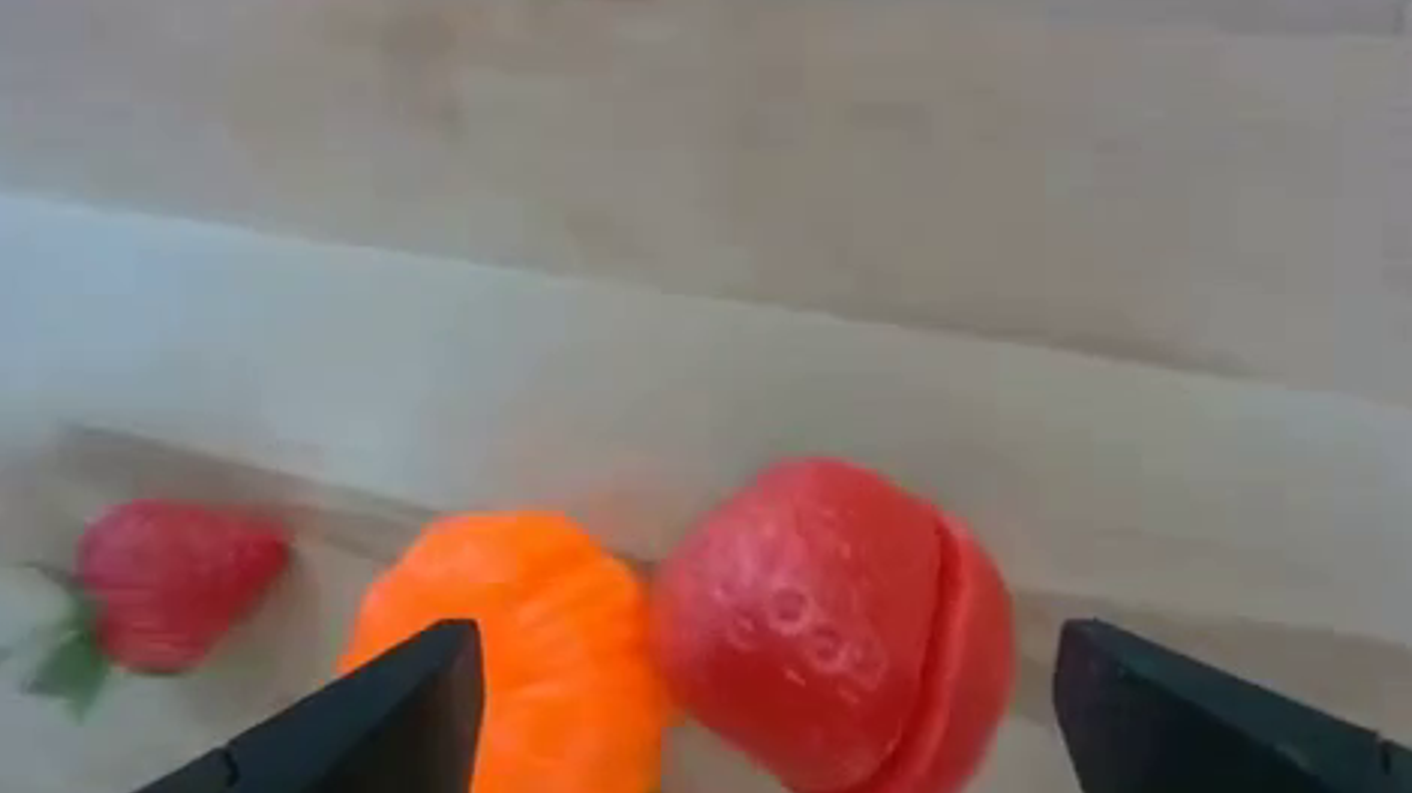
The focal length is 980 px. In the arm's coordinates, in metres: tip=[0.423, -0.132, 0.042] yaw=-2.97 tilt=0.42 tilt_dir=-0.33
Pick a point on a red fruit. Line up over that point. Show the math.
Red fruit: pixel (830, 641)
Going straight down, the gripper lands at: (818, 645)
Gap right in the picture ≈ 0.001 m
Gap up in the picture ≈ 0.001 m
Picture right, in the arm's axes = (cos(yaw), sin(yaw)) = (cos(-2.97), sin(-2.97)) = (-0.985, -0.171)
Picture up, in the arm's axes = (-sin(yaw), cos(yaw)) = (0.171, -0.985)
Move = gap right · picture right + gap up · picture up = 0.001 · (-0.985, -0.171) + 0.001 · (0.171, -0.985) = (-0.001, -0.001) m
New position = tip + move = (0.423, -0.132) + (-0.001, -0.001) = (0.422, -0.133) m
Distance to move = √((-0.001)² + (-0.001)²) = 0.001 m
Lined up before moving (within 0.02 m)? 0.001 < 0.02, so yes
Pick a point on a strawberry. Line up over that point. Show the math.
Strawberry: pixel (172, 578)
Going straight down, the gripper lands at: (818, 645)
Gap right in the picture ≈ -0.121 m
Gap up in the picture ≈ -0.006 m (measured in the arm's xy plane; from this camera angle, the point appears above the landing spot)
Picture right, in the arm's axes = (cos(yaw), sin(yaw)) = (cos(-2.97), sin(-2.97)) = (-0.985, -0.171)
Picture up, in the arm's axes = (-sin(yaw), cos(yaw)) = (0.171, -0.985)
Move = gap right · picture right + gap up · picture up = -0.121 · (-0.985, -0.171) + (-0.006) · (0.171, -0.985) = (0.118, 0.027) m
New position = tip + move = (0.423, -0.132) + (0.118, 0.027) = (0.541, -0.105) m
Distance to move = √(0.118² + 0.027²) = 0.121 m
Lined up before moving (within 0.02 m)? 0.121 ≥ 0.02, so no
